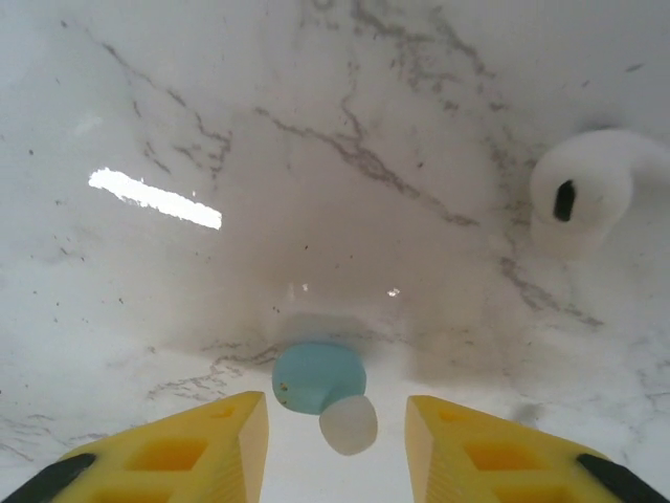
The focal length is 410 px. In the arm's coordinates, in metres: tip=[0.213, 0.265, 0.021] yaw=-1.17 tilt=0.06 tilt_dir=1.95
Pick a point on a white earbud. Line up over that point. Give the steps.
White earbud: pixel (586, 189)
Going straight down, the gripper lands at: (341, 407)
Gap right in the image ≈ 0.038 m
Gap up in the image ≈ 0.053 m
Image right, in the arm's axes = (cos(yaw), sin(yaw)) = (cos(-1.17), sin(-1.17)) = (0.390, -0.921)
Image up, in the arm's axes = (-sin(yaw), cos(yaw)) = (0.921, 0.390)
Move = gap right × image right + gap up × image up = 0.038 × (0.390, -0.921) + 0.053 × (0.921, 0.390) = (0.064, -0.014) m
Goal = tip + move = (0.213, 0.265) + (0.064, -0.014) = (0.277, 0.251) m
Length of the move = √(0.064² + (-0.014)²) = 0.066 m
Lined up before the move (within 0.02 m)? 0.066 ≥ 0.02, so no
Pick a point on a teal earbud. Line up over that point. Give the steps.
Teal earbud: pixel (314, 379)
Going straight down, the gripper lands at: (341, 407)
Gap right in the image ≈ -0.006 m
Gap up in the image ≈ 0.009 m
Image right, in the arm's axes = (cos(yaw), sin(yaw)) = (cos(-1.17), sin(-1.17)) = (0.390, -0.921)
Image up, in the arm's axes = (-sin(yaw), cos(yaw)) = (0.921, 0.390)
Move = gap right × image right + gap up × image up = -0.006 × (0.390, -0.921) + 0.009 × (0.921, 0.390) = (0.006, 0.009) m
Goal = tip + move = (0.213, 0.265) + (0.006, 0.009) = (0.219, 0.274) m
Length of the move = √(0.006² + 0.009²) = 0.011 m
Lined up before the move (within 0.02 m)? 0.011 < 0.02, so yes
